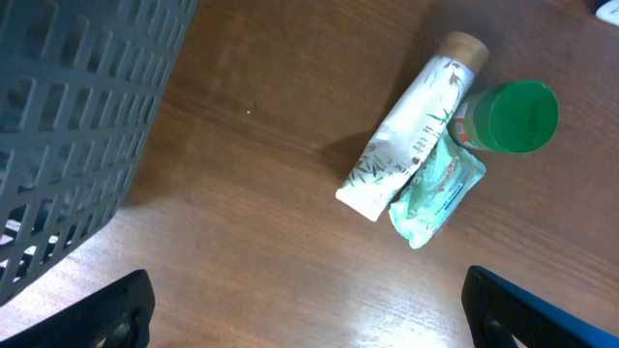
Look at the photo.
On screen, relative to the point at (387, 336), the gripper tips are higher.
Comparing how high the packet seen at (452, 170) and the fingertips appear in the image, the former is higher.
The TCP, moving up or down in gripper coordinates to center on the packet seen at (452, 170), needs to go 6.7 centimetres down.
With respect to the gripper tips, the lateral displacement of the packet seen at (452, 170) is 14.7 centimetres right.
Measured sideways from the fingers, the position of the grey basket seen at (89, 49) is 12.5 centimetres left.
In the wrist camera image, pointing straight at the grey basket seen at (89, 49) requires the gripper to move up.
